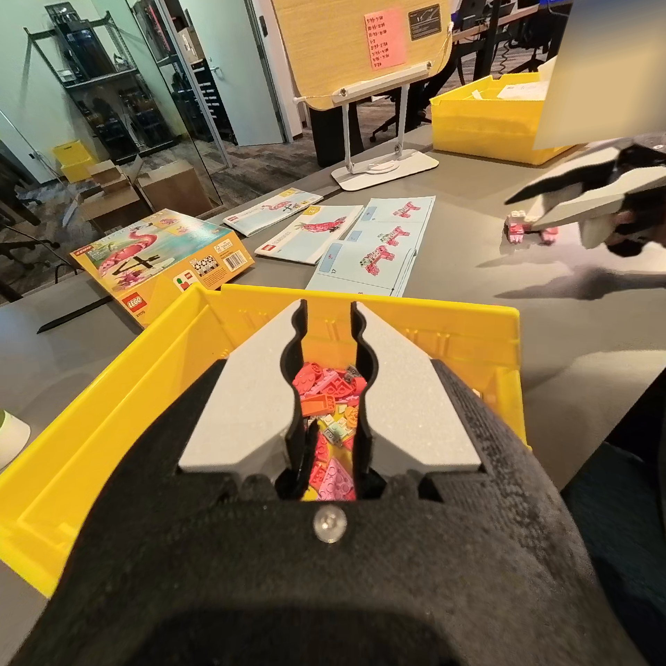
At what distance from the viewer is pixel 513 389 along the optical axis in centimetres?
19.9

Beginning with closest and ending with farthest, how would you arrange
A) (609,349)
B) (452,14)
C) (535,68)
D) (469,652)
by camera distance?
(469,652)
(609,349)
(452,14)
(535,68)

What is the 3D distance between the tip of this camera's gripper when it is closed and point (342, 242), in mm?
299

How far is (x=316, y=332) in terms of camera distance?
26.1 centimetres

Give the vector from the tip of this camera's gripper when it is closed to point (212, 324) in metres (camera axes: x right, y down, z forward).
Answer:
(-0.128, 0.006, 0.144)

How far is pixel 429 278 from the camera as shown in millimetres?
375

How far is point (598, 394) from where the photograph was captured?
0.771 feet

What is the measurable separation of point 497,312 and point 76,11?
724.3 centimetres

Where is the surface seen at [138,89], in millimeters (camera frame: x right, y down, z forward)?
(-3163, -3971, 4553)

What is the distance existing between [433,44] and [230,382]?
2.574 feet

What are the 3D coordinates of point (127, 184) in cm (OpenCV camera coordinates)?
(-180.8, -130.7, 245.7)

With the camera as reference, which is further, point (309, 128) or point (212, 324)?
point (309, 128)

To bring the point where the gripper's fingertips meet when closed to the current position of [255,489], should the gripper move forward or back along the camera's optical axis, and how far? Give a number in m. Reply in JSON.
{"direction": "back", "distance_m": 0.094}

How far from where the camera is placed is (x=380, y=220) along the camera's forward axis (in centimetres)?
50.3

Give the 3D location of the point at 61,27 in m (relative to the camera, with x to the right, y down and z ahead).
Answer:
(-4.056, -4.564, 4.180)

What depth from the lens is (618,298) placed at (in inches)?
11.74

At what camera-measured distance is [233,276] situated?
17.60 inches

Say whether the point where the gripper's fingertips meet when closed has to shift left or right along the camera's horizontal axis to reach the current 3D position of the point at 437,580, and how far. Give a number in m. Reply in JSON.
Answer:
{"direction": "right", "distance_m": 0.016}

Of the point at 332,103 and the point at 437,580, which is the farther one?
the point at 332,103

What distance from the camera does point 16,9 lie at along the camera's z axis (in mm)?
4000

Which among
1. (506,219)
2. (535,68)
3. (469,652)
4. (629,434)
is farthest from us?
(535,68)

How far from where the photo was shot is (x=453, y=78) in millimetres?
3798

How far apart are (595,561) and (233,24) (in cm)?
498.7

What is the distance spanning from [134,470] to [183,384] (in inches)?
9.11

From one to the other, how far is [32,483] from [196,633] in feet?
0.742

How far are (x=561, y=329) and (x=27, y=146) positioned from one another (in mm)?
7625
